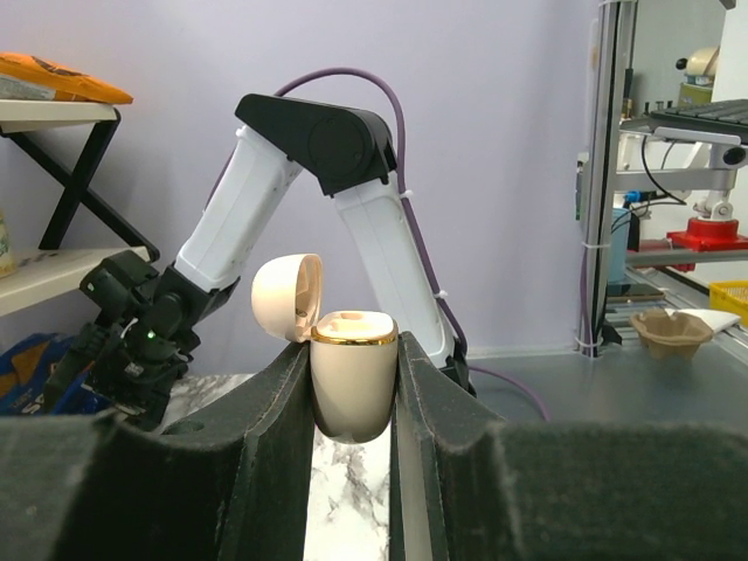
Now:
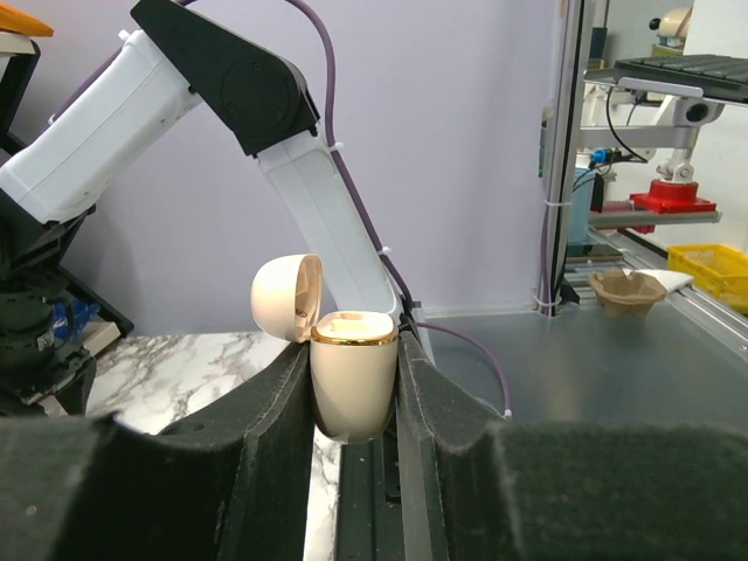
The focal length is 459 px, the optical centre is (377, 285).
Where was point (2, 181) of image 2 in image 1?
moved
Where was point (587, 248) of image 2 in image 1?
[625, 287]
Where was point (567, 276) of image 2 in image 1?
[608, 316]
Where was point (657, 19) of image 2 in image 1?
[684, 59]
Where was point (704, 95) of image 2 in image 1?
[741, 142]
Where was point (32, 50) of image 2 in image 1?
[114, 117]
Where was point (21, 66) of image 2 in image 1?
[103, 130]
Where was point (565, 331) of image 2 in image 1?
[608, 372]
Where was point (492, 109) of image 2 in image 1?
[528, 156]
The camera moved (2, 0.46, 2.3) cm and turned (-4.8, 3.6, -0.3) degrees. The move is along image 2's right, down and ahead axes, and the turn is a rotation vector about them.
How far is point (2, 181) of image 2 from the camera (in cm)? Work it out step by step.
Match in image 1: it moved, so can't triangulate
Estimated depth: about 36.5 cm
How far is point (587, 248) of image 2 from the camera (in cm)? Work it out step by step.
Match in image 1: (625, 287)
Lens distortion: small
Corrected for the turn = (625, 287) rotated by (4.8, -3.6, 0.3) degrees = (590, 250)
Shift in x = 590 - 587 = 3 px, too small to triangulate
Estimated depth: about 99.8 cm
